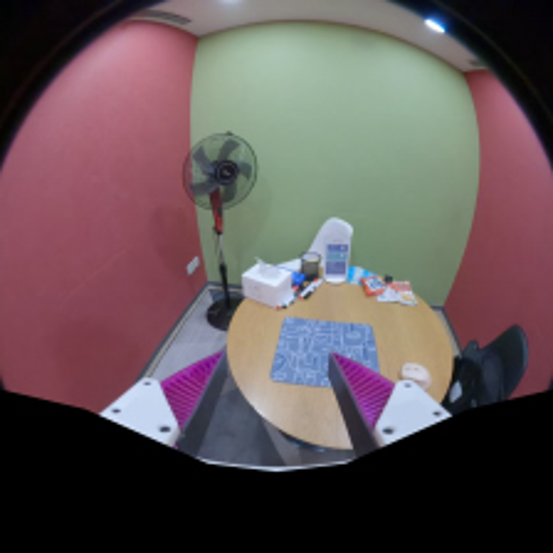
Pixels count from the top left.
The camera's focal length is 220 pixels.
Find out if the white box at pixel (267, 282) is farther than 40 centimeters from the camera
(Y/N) Y
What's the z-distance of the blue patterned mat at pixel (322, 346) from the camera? roughly 60.4 centimeters
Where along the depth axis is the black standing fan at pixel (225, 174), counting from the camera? roughly 103.2 centimeters
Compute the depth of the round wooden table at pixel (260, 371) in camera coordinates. roughly 53.7 centimeters
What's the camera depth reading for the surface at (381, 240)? roughly 154.0 centimeters
